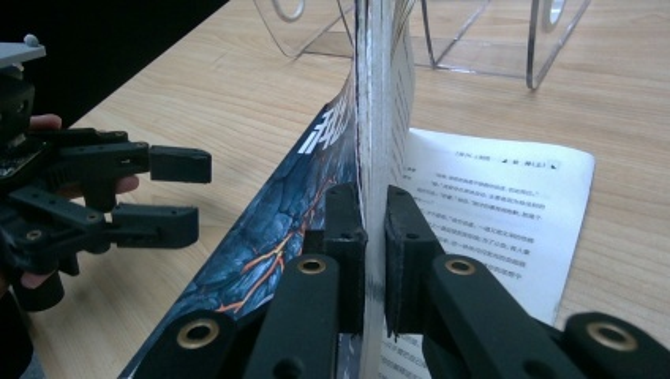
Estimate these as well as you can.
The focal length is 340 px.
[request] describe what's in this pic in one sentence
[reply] A black gripper pinches the upright pages of an open book on a light wood table, with another black gripper at the left and clear plastic stands behind.
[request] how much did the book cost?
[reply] Can't tell from the photo.
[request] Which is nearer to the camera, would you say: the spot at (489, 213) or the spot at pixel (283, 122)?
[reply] That's the spot at (489, 213).
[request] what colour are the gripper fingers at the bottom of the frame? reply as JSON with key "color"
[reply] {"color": "black"}
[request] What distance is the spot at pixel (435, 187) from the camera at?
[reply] It's 8.3 inches away.
